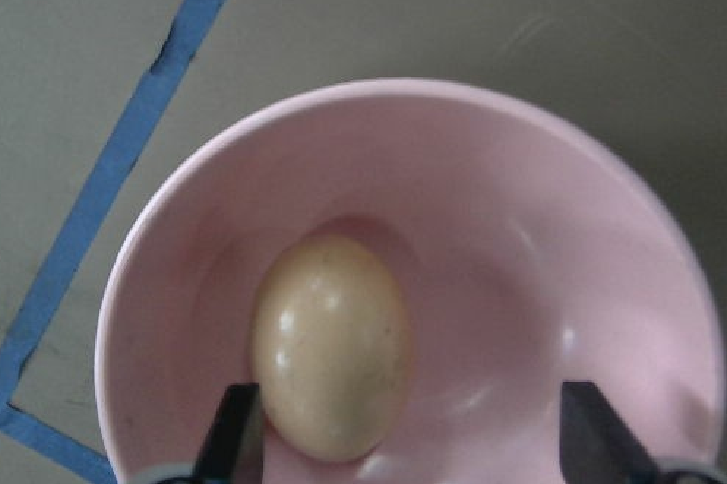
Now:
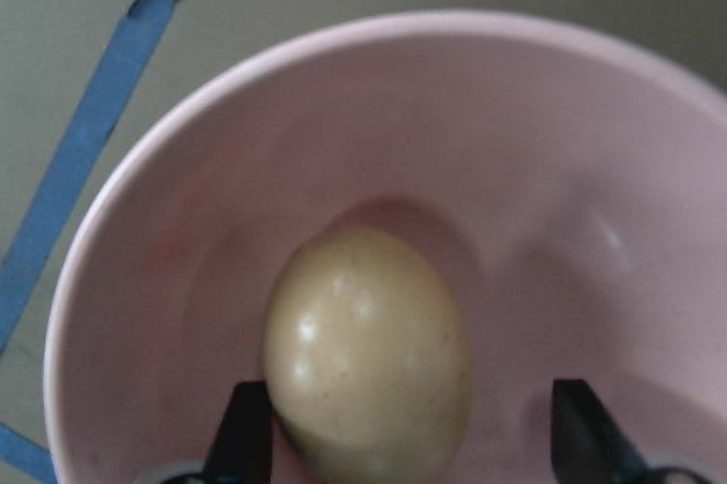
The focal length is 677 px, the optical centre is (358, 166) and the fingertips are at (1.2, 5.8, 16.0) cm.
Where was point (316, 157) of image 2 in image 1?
[299, 184]
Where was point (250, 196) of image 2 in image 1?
[247, 215]
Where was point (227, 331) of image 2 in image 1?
[226, 323]
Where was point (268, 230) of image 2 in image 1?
[259, 241]
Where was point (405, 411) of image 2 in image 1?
[359, 389]
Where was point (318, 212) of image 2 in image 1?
[298, 226]
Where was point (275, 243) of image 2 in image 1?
[264, 251]
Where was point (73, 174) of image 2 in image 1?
[101, 200]
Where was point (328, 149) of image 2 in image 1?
[309, 178]
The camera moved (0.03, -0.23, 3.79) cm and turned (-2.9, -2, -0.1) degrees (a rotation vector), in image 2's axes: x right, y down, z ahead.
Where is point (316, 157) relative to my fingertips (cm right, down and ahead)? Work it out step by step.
Same point in image 1: (299, 184)
Lens distortion: small, but the shift is too small to rely on once the turn is undone
Estimated depth ≈ 14.2 cm
Right of the camera = (x - centre x) * depth / focal length = (316 - 358) * 14.2 / 677 = -0.9 cm
Down from the camera = (y - centre y) * depth / focal length = (157 - 166) * 14.2 / 677 = -0.2 cm
From the fingertips = (right, down, depth) - fingertips = (-0.9, -0.2, 14.2) - (1.2, 5.8, 16.0) = (-2.1, -6.0, -1.8) cm
Between the fingers? no
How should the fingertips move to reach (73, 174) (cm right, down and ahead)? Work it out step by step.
Same point in image 1: (101, 200)
Lens distortion: small
With the camera's turn undone = (101, 200) rotated by (2.9, 2, 0.1) degrees = (128, 165)
Parallax in x = 128 - 73 = 55 px
Pixels from centre = 128 - 358 = -230 px
Depth = (focal length * move right - pixels from centre * move ahead) / parallax = (677 * 0.03 - (-230) * 3.79) / 55 = (20.31 - (-871.7)) / 55 = 892.01 / 55 = 16.2 cm
Right of the camera = (x - centre x) * depth / focal length = (73 - 358) * 16.2 / 677 = -6.8 cm
Down from the camera = (y - centre y) * depth / focal length = (174 - 166) * 16.2 / 677 = 0.2 cm
From the fingertips = (right, down, depth) - fingertips = (-6.8, 0.2, 16.2) - (1.2, 5.8, 16.0) = (-8.0, -5.6, 0.2) cm
Between the fingers? no
